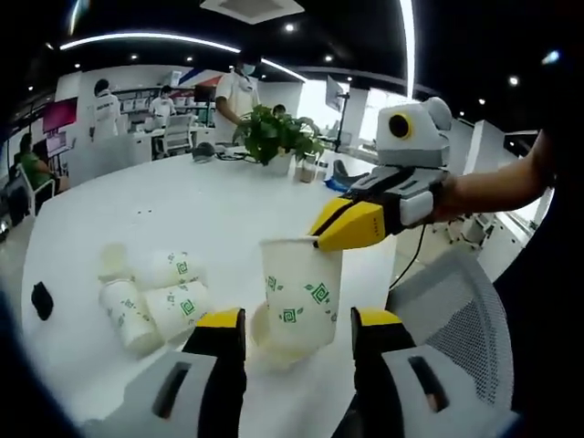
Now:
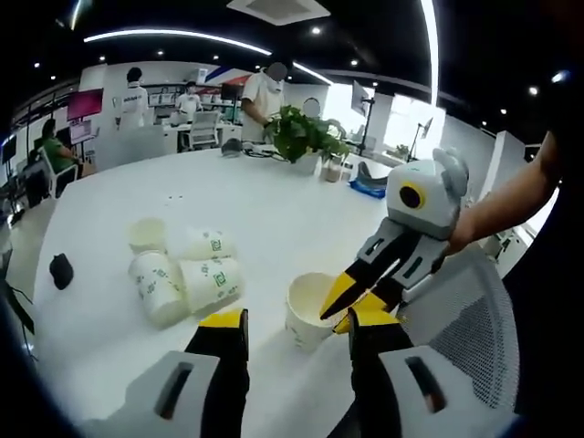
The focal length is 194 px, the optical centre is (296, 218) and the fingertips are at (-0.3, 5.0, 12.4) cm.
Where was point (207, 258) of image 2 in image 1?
[174, 284]
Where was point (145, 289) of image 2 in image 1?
[116, 322]
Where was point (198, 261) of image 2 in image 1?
[164, 288]
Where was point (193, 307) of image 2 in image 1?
[166, 337]
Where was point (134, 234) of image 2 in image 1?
[102, 260]
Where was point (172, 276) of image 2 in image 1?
[141, 306]
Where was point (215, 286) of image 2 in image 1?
[184, 315]
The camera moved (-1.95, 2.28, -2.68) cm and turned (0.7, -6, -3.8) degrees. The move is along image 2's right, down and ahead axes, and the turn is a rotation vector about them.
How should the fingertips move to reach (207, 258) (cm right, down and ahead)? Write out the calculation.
Same point in image 1: (174, 284)
Lens distortion: too large to triangulate
Estimated depth ≈ 27.0 cm
Right of the camera ≈ -13.6 cm
Down from the camera ≈ 6.1 cm
Offset = (right, down, depth) − fingertips = (-13.6, 6.1, 27.0) − (-0.3, 5.0, 12.4) = (-13.3, 1.1, 14.6) cm
Would the fingertips close on that exact spot? no
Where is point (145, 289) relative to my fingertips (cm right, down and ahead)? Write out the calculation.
Same point in image 1: (116, 322)
Lens distortion: too large to triangulate
Estimated depth ≈ 17.4 cm
Right of the camera ≈ -18.8 cm
Down from the camera ≈ 8.8 cm
Offset = (right, down, depth) − fingertips = (-18.8, 8.8, 17.4) − (-0.3, 5.0, 12.4) = (-18.5, 3.8, 5.0) cm
Would the fingertips close on that exact spot? no
